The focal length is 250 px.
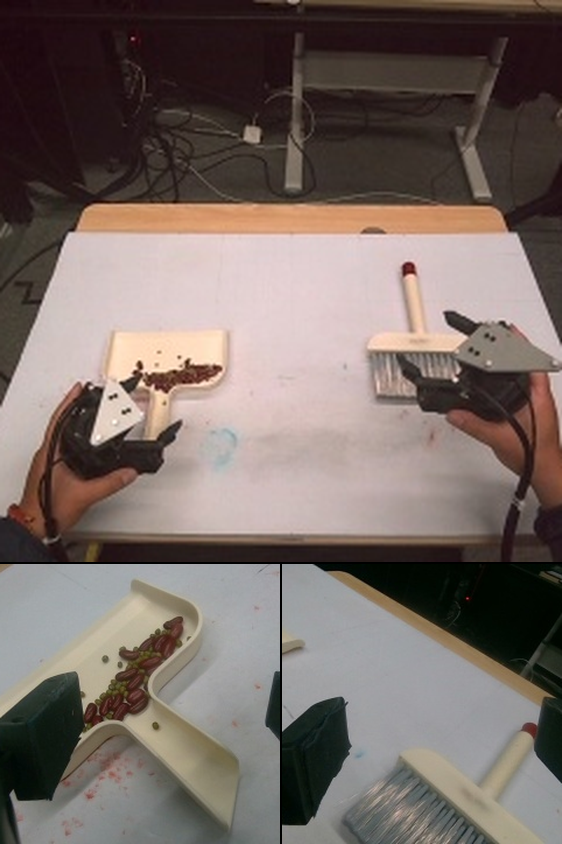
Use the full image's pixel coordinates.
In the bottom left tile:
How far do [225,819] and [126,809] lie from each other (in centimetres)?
5.2

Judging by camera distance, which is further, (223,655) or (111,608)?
(111,608)

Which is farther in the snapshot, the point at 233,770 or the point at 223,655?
the point at 223,655

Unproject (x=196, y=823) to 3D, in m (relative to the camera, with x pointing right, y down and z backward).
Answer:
(0.028, 0.059, -0.122)

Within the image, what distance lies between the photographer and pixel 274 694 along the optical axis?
9.2cm

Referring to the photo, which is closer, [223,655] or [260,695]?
[260,695]

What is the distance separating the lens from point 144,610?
222 mm

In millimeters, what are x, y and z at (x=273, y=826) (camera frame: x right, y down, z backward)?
(62, 57, -111)

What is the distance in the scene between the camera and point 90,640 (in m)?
0.219

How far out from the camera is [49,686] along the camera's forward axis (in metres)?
0.095

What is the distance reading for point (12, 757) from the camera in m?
0.075

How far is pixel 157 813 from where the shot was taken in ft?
0.428

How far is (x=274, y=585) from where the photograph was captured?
190 mm

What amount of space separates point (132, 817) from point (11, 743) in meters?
0.083

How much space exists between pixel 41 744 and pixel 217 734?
9.8cm

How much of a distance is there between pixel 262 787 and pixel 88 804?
0.094 metres

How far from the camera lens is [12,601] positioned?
0.971 ft
